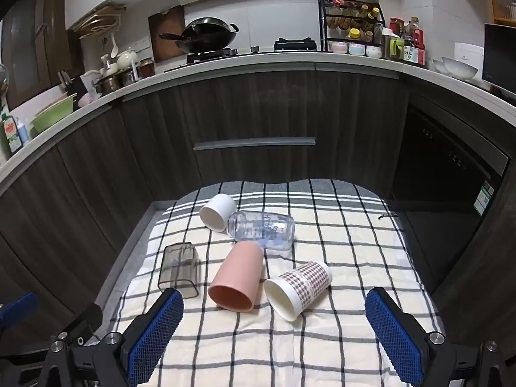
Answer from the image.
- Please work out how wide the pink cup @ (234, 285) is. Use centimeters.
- about 6.6 centimeters
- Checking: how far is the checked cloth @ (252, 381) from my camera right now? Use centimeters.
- about 27.1 centimeters
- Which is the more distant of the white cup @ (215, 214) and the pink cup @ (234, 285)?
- the white cup
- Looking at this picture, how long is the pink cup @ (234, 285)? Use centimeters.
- about 12.4 centimeters
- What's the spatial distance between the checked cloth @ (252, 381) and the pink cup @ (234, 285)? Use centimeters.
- about 14.6 centimeters
